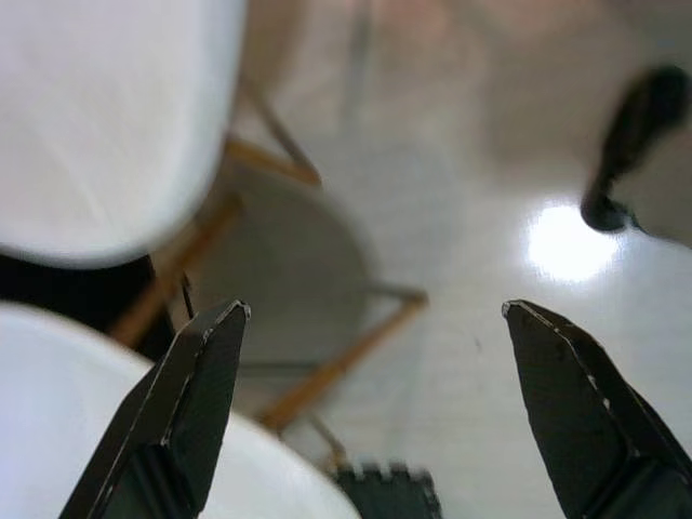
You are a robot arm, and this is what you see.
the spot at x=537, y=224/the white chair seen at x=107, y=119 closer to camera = white chair seen at x=107, y=119
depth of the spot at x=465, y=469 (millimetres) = 817
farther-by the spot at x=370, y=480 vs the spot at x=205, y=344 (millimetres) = 819
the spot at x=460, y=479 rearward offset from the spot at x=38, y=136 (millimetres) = 474
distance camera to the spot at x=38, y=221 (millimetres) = 362
